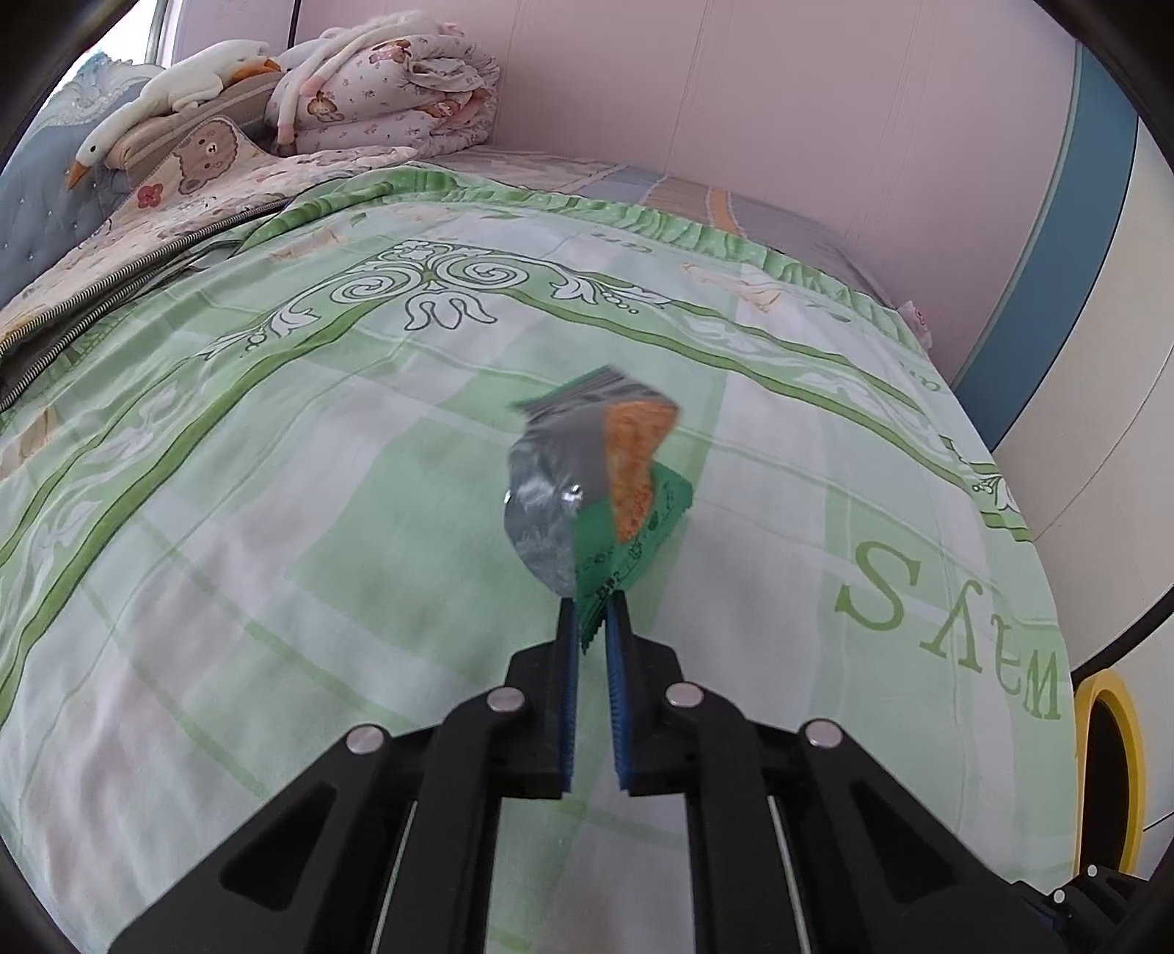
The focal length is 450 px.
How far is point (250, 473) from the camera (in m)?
0.152
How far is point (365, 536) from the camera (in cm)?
14.6
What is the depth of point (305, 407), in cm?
18.2
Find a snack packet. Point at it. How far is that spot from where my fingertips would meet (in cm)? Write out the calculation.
Where the fingertips would meet: at (587, 616), depth ~ 13.1 cm
Snack packet: at (593, 505), depth ~ 11.0 cm
Forward = object depth - fingertip depth = 11.0 - 13.1 = -2.1 cm
Right of the fingertips ~ 0.1 cm
Down from the fingertips ~ -3.3 cm
Straight-line distance = sqrt(forward**2 + right**2 + down**2) = sqrt((-2.1)**2 + 0.1**2 + (-3.3)**2) = 3.9 cm
